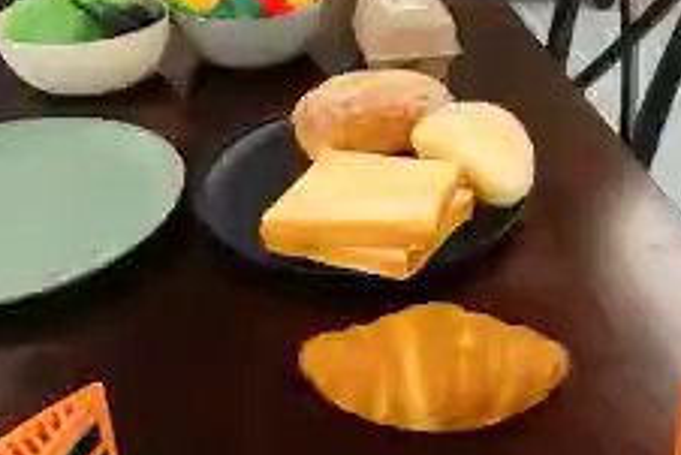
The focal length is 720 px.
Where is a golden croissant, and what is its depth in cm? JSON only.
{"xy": [435, 369], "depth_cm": 36.0}
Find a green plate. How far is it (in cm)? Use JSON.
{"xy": [1, 212], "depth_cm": 52.0}
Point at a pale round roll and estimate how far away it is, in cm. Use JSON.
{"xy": [471, 131], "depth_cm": 53.7}
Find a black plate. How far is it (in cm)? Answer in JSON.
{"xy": [254, 161], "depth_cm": 59.0}
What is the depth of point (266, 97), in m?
0.707
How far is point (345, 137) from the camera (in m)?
0.578
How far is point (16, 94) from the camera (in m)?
0.705
